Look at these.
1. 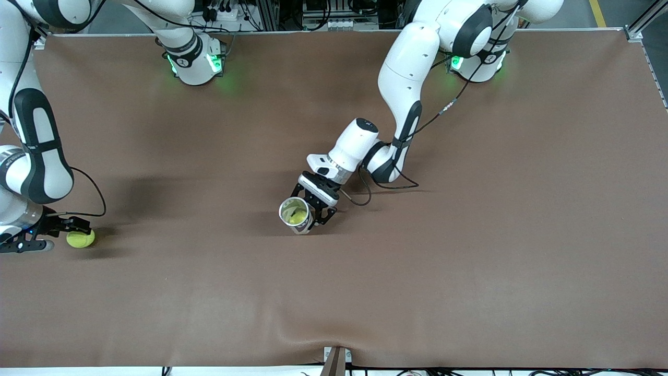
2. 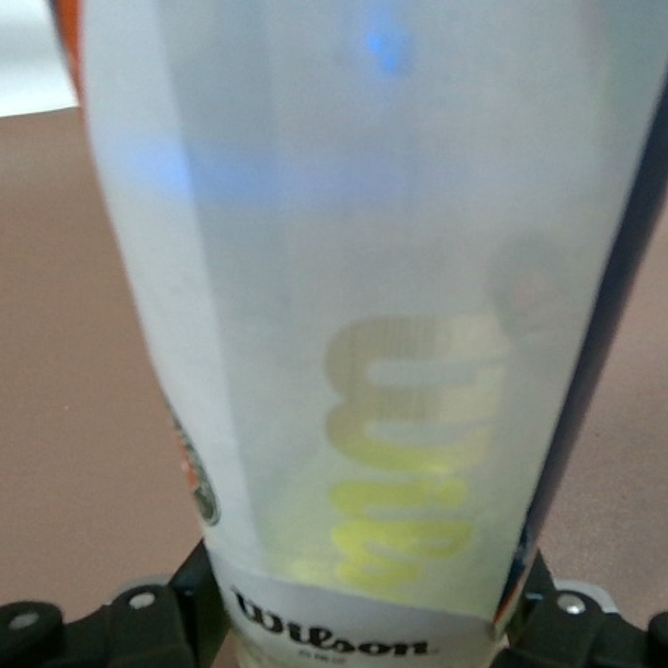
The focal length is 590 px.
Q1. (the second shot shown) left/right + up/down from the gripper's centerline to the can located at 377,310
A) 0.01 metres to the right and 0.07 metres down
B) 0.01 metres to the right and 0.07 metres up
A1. B)

